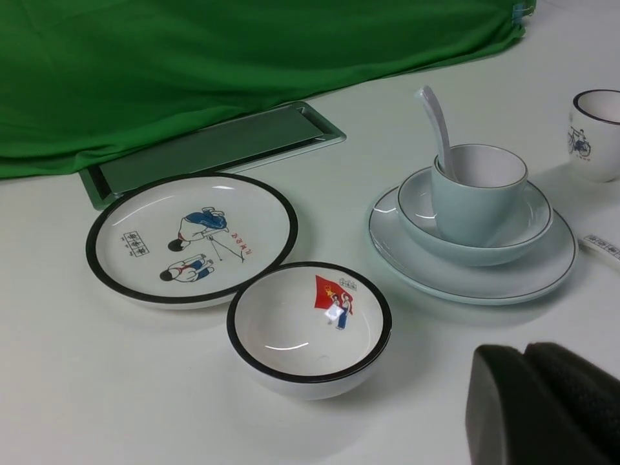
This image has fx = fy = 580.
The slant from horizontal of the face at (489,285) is 2°.
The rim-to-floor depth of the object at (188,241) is 1.7 centimetres.
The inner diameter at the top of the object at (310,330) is 10.6 centimetres.
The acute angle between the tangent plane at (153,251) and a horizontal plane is 2°.
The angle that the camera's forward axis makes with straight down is 51°.
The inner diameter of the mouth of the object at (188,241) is 17.5 centimetres.
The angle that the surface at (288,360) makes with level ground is 30°.
